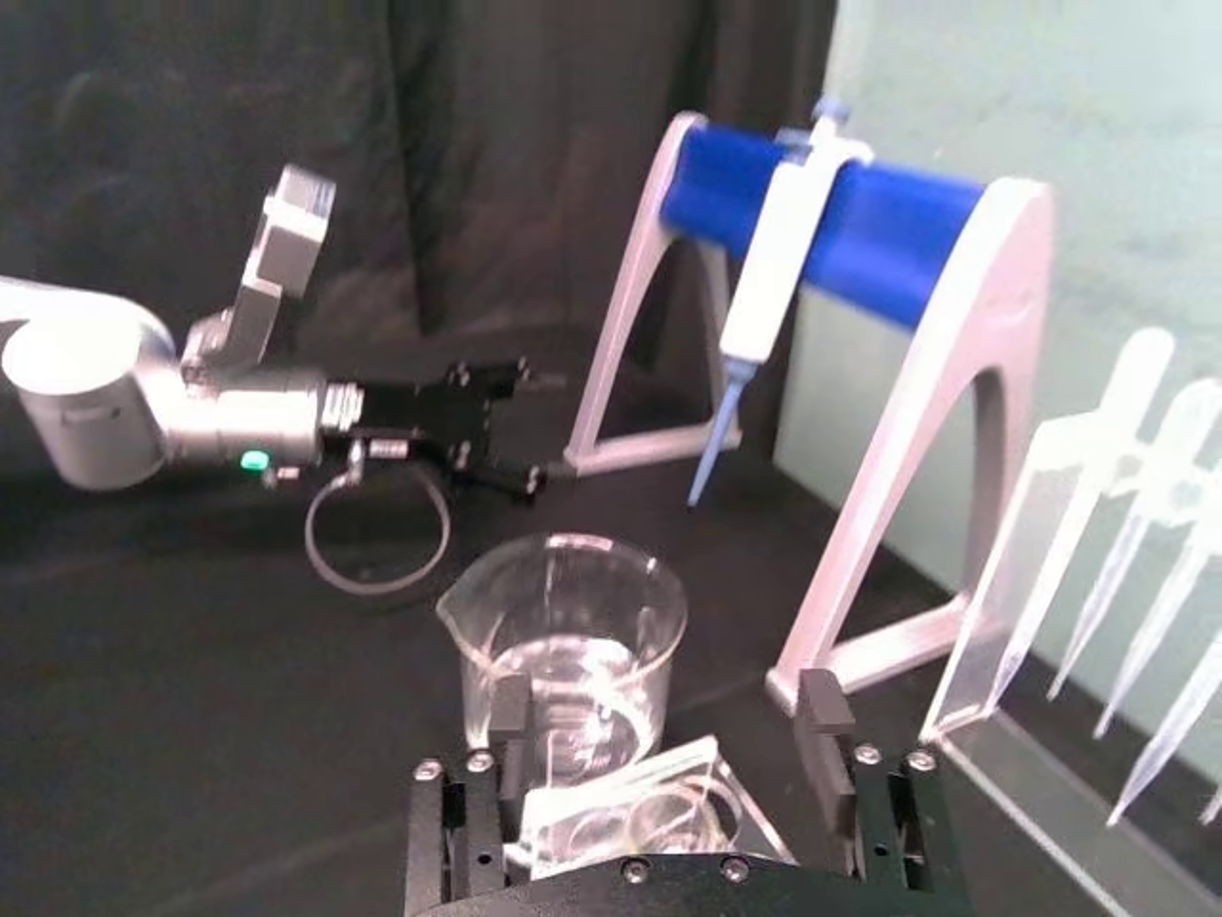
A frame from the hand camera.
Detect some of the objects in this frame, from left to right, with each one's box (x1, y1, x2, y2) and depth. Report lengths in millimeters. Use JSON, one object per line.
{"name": "glass beaker", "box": [437, 533, 687, 787], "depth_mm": 354}
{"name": "blue white pipette stand", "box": [563, 105, 1054, 711], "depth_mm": 324}
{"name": "plastic transfer pipette", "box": [687, 115, 871, 506], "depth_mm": 389}
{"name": "plastic transfer pipette", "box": [983, 329, 1174, 714], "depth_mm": 288}
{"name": "plastic transfer pipette", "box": [1048, 380, 1222, 699], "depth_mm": 277}
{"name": "plastic transfer pipette", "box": [1107, 632, 1222, 825], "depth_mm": 293}

